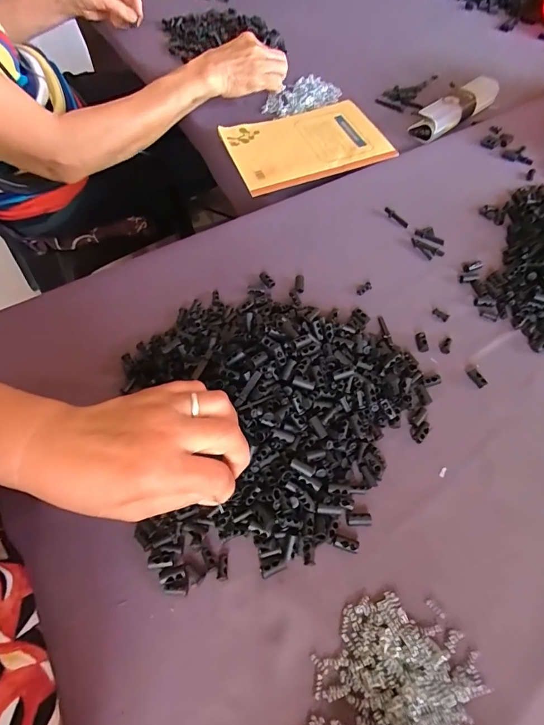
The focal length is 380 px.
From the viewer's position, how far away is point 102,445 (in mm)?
224

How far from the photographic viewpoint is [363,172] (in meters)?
0.50

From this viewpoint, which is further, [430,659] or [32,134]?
[32,134]

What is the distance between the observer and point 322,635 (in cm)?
26.2

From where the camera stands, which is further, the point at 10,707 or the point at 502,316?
the point at 502,316

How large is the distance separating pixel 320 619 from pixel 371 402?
0.537 feet

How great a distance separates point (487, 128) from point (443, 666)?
645 millimetres

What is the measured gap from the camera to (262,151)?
1.724 ft

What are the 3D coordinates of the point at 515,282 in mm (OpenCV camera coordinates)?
(259, -85, 405)

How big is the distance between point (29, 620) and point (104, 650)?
5.2 cm

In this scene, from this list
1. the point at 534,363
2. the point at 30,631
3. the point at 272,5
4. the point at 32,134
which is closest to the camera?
the point at 30,631

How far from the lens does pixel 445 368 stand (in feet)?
1.19

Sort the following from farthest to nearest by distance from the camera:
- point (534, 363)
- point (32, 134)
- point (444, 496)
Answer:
1. point (32, 134)
2. point (534, 363)
3. point (444, 496)

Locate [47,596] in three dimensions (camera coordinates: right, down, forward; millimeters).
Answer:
(-163, 170, 277)

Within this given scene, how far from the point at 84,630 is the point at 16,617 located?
47 millimetres

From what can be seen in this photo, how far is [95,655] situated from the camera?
255 mm

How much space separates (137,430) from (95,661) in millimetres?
164

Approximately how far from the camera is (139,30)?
28.33 inches

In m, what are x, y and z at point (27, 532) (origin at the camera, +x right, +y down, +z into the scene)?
(-0.190, 0.132, 0.296)

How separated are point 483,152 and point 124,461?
0.60m

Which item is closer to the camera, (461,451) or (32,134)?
(461,451)

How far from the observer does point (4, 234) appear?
67.4 centimetres

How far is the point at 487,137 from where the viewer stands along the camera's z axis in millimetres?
538
